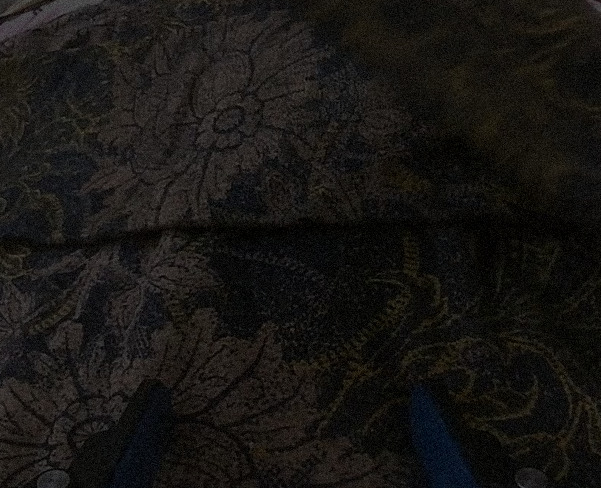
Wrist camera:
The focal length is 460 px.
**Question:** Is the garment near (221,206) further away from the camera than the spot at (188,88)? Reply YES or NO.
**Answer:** NO

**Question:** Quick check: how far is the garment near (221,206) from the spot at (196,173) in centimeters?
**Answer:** 2.3

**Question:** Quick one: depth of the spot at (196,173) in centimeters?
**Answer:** 17.3

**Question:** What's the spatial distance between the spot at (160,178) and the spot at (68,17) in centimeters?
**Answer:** 21.4

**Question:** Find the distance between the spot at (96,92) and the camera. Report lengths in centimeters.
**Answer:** 23.1

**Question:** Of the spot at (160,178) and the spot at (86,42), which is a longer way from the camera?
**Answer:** spot at (86,42)

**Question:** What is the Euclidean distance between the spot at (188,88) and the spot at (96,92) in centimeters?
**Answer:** 6.6

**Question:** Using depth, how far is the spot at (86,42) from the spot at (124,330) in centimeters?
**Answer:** 20.9

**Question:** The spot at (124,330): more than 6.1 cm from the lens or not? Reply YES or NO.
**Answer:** YES

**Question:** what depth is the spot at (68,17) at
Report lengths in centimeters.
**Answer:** 28.3

